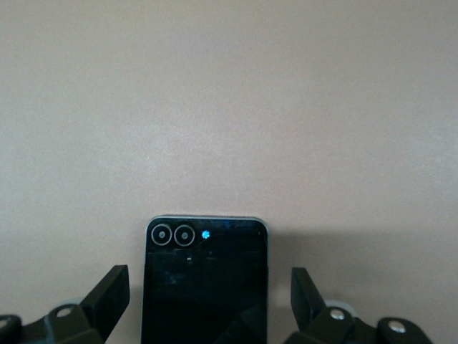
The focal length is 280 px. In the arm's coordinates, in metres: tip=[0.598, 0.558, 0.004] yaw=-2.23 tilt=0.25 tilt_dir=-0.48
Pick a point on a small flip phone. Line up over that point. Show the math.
Small flip phone: at (206, 287)
Going straight down, the gripper lands at: (212, 274)
Offset right in the image ~ -0.003 m
Offset up in the image ~ -0.006 m
Image right, in the arm's axes = (cos(yaw), sin(yaw)) = (cos(-2.23), sin(-2.23)) = (-0.612, -0.790)
Image up, in the arm's axes = (-sin(yaw), cos(yaw)) = (0.790, -0.612)
Move = offset right * image right + offset up * image up = -0.003 * (-0.612, -0.790) + (-0.006) * (0.790, -0.612) = (-0.003, 0.006) m
Goal = tip + move = (0.598, 0.558) + (-0.003, 0.006) = (0.595, 0.564) m
Distance to move = sqrt((-0.003)**2 + 0.006**2) = 0.007 m
Already lined up (within 0.02 m)? 0.007 < 0.02, so yes
